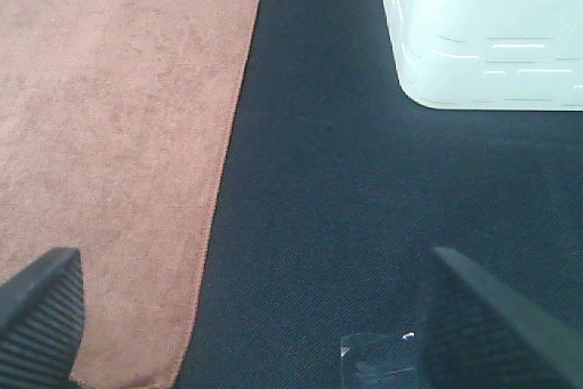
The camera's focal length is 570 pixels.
gripper tip distance to the brown towel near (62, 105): 0.386 metres
